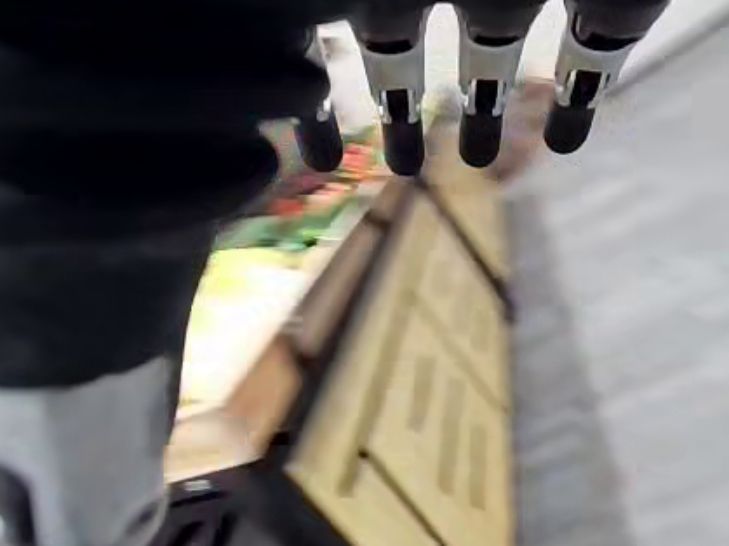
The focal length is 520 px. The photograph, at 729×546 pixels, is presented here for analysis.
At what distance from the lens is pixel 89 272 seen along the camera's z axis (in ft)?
0.24

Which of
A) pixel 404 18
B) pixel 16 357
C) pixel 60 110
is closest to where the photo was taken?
pixel 60 110

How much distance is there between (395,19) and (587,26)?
0.04 metres

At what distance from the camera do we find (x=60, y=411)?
94 millimetres

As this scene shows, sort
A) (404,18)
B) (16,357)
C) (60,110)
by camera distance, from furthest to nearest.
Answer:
(404,18)
(16,357)
(60,110)

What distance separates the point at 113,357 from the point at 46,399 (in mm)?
14

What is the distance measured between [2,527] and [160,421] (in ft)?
0.13

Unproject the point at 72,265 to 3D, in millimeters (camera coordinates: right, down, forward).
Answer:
(-38, -1, 71)

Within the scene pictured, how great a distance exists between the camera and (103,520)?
0.12 m

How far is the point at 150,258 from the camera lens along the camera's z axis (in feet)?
0.24

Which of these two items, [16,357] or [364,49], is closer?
[16,357]

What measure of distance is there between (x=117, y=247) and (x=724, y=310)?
111.3cm

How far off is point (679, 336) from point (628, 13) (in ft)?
3.42

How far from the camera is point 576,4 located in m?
0.10

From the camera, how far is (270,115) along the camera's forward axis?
0.07m

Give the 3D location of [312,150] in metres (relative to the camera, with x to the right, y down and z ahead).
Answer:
(-0.016, -0.039, 0.164)

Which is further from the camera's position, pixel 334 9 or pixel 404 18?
pixel 404 18

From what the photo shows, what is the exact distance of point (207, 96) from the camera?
0.06m

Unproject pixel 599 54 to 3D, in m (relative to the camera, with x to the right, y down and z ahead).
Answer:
(0.057, -0.053, 0.122)

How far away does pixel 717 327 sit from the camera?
0.92m

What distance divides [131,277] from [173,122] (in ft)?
0.08

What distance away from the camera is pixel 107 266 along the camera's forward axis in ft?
0.24

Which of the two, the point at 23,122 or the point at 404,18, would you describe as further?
the point at 404,18
